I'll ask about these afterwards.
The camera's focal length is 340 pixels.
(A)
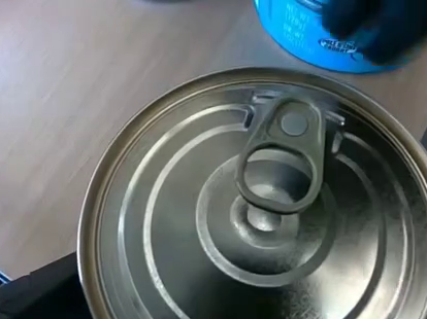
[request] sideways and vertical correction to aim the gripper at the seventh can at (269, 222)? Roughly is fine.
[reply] Right 0 mm and up 21 mm
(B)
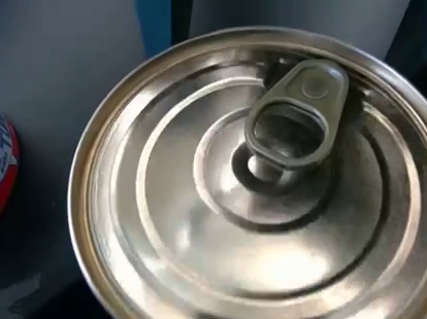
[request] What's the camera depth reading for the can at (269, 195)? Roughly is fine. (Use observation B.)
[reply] 81 mm
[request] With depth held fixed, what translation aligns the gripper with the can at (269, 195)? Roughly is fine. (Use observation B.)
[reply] Right 1 mm and up 26 mm
